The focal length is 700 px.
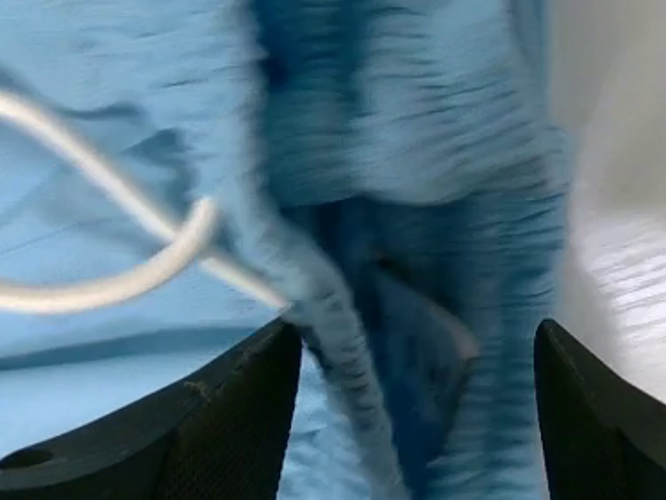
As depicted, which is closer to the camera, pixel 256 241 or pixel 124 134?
pixel 256 241

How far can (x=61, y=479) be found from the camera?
0.07 metres

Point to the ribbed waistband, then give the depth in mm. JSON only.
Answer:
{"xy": [391, 72], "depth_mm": 139}

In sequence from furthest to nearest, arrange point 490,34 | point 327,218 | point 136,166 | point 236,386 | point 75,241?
1. point 75,241
2. point 136,166
3. point 327,218
4. point 490,34
5. point 236,386

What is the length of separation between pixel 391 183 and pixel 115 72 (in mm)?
64

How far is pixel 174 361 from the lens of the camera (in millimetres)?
200

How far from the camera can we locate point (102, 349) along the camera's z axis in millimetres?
214

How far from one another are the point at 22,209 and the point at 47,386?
2.30 inches

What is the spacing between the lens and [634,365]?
6.68 inches

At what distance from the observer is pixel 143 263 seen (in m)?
0.18

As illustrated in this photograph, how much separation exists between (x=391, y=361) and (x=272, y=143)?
2.34 inches

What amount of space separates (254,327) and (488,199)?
0.219ft

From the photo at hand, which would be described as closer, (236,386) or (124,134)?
(236,386)

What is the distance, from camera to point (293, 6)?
140 mm

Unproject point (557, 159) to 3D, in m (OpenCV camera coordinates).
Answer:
(0.050, -0.020, 0.152)

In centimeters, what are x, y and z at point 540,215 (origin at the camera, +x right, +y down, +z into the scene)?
(4.8, -0.8, 15.7)

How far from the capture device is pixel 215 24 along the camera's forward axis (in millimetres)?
134

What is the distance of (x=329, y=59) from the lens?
143mm
